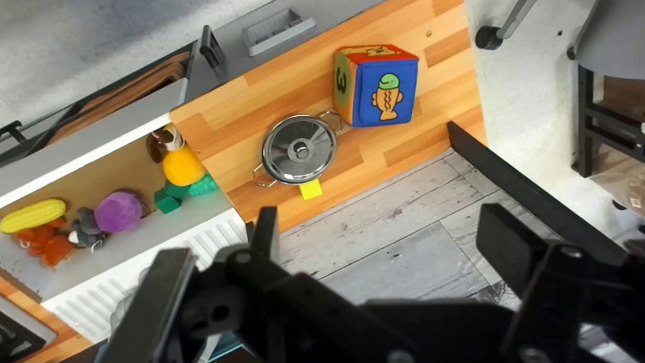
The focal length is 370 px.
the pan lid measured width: 105 mm
